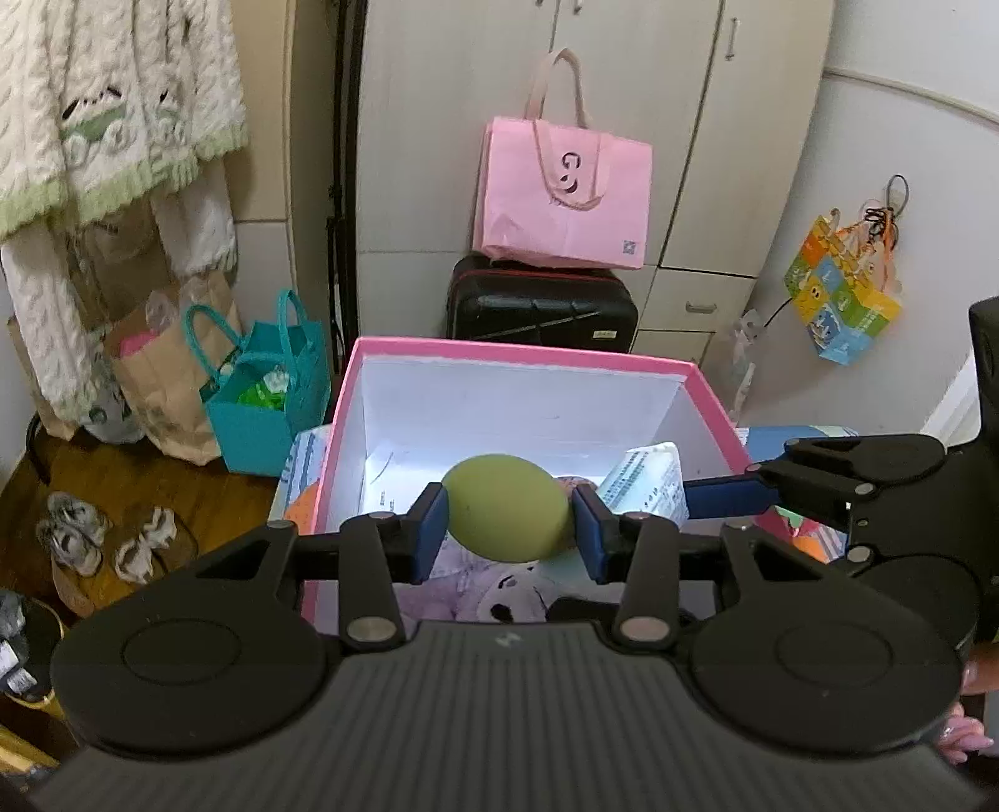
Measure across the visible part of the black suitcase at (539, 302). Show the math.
Actual size ≈ 36.0 cm
Opposite edges: (449, 295), (637, 310)
Size in pixels = √((637 - 449)² + (310 - 295)²) = 189 px
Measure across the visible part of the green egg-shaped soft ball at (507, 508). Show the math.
Actual size ≈ 3.9 cm
Opposite edges: (500, 454), (515, 562)
Size in pixels = √((515 - 500)² + (562 - 454)²) = 109 px
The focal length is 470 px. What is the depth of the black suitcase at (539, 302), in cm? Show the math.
Distance = focal length × actual size / size in pixels = 470 × 36.0 / 189 = 89.5 cm
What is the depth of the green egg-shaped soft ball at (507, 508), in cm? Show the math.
Distance = focal length × actual size / size in pixels = 470 × 3.9 / 109 = 16.8 cm
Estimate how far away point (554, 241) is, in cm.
81.8
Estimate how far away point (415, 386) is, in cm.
26.9
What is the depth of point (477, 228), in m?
0.826
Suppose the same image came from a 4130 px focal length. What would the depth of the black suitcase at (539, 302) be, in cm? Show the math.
Distance = focal length × actual size / size in pixels = 4130 × 36.0 / 189 = 786.7 cm
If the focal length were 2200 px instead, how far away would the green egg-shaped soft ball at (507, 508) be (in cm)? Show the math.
Distance = focal length × actual size / size in pixels = 2200 × 3.9 / 109 = 78.7 cm
